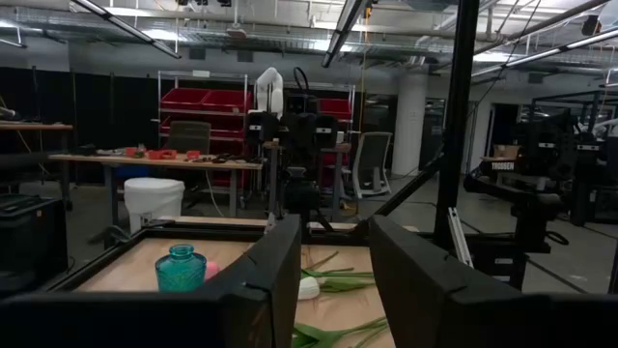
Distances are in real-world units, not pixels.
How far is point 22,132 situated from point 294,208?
3.746 m

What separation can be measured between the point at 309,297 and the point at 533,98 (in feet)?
19.616

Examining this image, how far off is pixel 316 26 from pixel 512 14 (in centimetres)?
265.8

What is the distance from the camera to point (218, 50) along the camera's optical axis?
16.779 feet

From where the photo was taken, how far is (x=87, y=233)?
280.7 centimetres

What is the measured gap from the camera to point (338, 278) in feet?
1.927

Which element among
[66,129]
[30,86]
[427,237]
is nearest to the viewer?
[427,237]

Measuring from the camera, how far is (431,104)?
17.650ft

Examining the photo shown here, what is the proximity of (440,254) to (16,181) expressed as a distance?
4154 mm

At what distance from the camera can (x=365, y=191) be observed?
127.76 inches

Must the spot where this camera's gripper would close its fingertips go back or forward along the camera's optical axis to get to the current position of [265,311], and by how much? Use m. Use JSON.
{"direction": "back", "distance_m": 0.053}

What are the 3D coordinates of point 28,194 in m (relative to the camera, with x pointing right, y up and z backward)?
(-2.041, -0.129, -2.235)

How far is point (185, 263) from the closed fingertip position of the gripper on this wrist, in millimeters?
402

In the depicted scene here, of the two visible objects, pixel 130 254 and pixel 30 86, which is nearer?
pixel 130 254

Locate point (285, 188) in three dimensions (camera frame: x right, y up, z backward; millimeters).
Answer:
(-59, -28, -728)

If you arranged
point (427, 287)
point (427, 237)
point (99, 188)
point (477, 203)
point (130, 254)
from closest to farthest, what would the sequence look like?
point (427, 287), point (130, 254), point (427, 237), point (99, 188), point (477, 203)

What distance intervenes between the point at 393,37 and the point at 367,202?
119.21 inches

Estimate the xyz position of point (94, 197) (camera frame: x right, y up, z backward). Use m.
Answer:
(-2.785, -0.267, -3.980)

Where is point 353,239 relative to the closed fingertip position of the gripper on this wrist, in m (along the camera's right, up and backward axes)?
(0.097, -0.136, -0.668)

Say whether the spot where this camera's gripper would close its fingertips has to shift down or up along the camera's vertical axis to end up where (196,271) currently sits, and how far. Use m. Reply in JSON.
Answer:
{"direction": "down", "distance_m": 0.117}

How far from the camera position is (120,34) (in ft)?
15.385

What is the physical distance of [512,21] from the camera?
4286 millimetres

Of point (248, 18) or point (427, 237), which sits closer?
point (427, 237)

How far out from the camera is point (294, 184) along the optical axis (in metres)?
0.729

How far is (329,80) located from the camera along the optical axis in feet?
17.375

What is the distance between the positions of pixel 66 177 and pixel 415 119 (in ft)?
16.402

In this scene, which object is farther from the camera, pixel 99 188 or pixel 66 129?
pixel 99 188
